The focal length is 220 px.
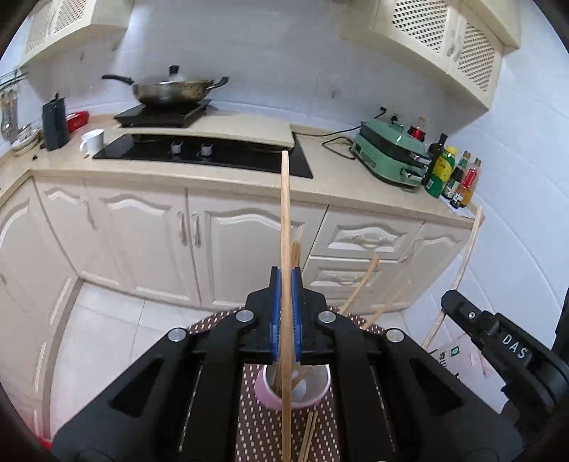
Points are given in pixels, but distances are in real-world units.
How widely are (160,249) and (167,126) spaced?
42.2 cm

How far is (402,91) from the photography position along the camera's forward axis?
887 millimetres

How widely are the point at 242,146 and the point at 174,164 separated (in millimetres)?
255

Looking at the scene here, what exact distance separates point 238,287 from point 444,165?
0.994 metres

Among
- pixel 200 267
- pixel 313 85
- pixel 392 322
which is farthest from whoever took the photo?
pixel 392 322

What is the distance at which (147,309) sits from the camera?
0.904m

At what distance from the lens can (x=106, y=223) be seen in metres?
0.596

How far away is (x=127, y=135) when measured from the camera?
2.166 ft

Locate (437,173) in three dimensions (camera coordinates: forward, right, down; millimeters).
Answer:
(761, 649, -194)

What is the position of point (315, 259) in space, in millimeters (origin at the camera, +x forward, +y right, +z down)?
(764, 104, 142)

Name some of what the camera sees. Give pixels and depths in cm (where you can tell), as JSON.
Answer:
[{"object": "white mug", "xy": [93, 141]}, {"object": "wok", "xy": [171, 91], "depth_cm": 54.1}, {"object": "green cooker", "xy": [391, 151], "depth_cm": 69.4}, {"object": "kitchen counter", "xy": [221, 171], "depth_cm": 57.2}, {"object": "long wooden chopstick", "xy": [285, 213], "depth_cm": 12.2}, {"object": "brown polka-dot mat", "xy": [256, 434]}]

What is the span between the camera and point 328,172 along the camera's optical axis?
704 millimetres

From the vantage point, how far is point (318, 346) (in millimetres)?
65

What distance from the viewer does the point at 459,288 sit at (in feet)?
2.625

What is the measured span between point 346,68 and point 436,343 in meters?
1.484

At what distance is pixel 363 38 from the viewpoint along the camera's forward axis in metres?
0.614

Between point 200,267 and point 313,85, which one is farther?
point 313,85

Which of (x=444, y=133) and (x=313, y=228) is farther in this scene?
(x=444, y=133)
